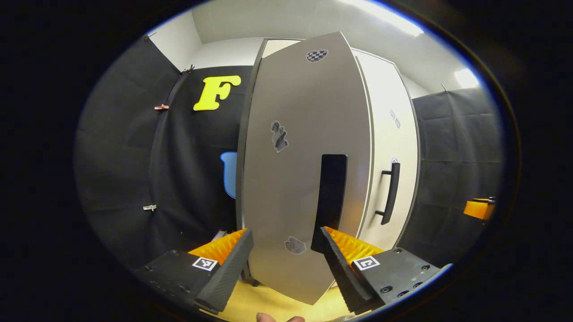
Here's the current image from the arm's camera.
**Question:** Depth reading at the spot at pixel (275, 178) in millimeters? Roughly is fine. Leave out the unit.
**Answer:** 263

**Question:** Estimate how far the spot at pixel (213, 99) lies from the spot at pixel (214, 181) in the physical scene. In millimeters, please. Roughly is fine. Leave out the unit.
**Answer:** 600

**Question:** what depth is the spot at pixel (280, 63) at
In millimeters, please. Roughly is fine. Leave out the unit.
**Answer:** 275

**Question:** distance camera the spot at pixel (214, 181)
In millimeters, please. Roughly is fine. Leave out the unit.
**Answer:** 781

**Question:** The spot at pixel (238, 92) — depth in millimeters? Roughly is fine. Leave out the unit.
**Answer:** 798

